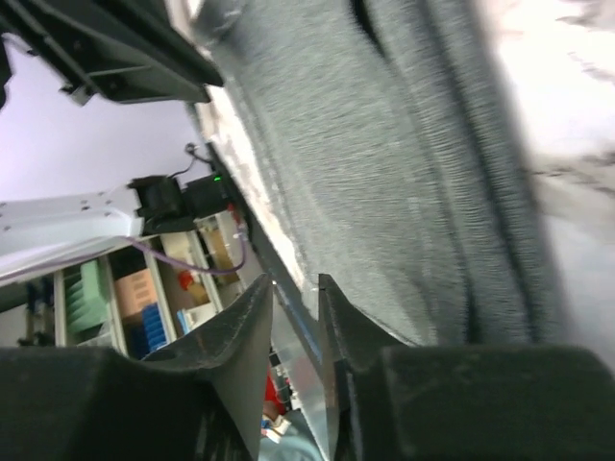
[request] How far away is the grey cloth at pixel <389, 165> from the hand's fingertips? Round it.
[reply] 0.06 meters
